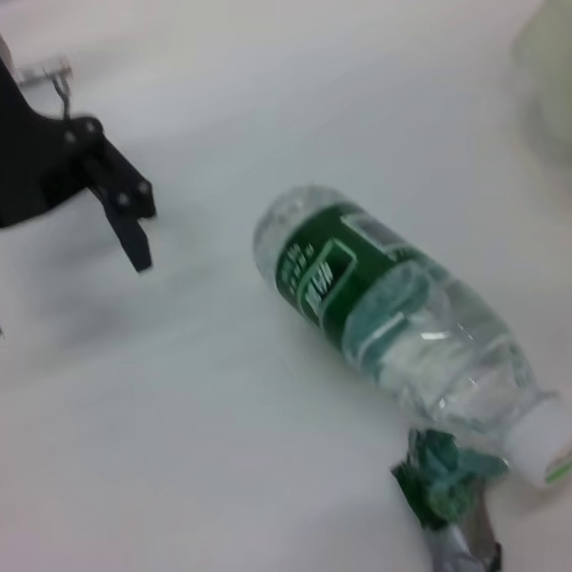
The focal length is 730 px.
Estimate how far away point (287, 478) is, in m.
0.32
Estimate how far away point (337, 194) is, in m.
0.36
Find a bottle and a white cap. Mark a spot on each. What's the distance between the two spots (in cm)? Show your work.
Bottle: pixel (402, 320), depth ≈ 29.8 cm
White cap: pixel (545, 444), depth ≈ 26.5 cm
Gap across the image ≈ 6.2 cm
Depth gap = 29.8 - 26.5 = 3.3 cm
Straight-line distance = sqrt(gap across the image^2 + depth gap^2) = sqrt(6.2^2 + 3.3^2) = 7.0 cm
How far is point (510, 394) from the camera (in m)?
0.28
